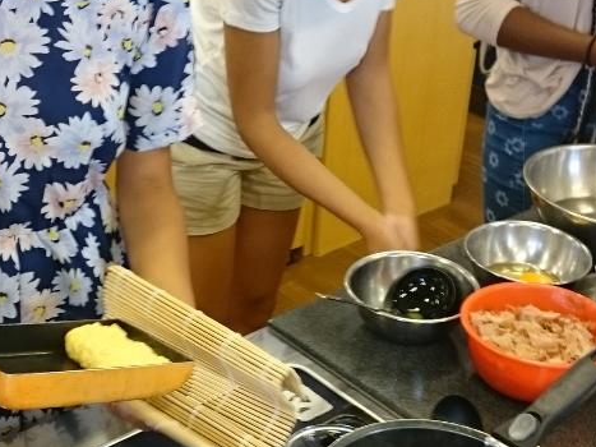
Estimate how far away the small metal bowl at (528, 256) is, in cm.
157.5
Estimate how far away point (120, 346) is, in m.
1.167
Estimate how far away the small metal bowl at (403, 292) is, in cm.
148.5
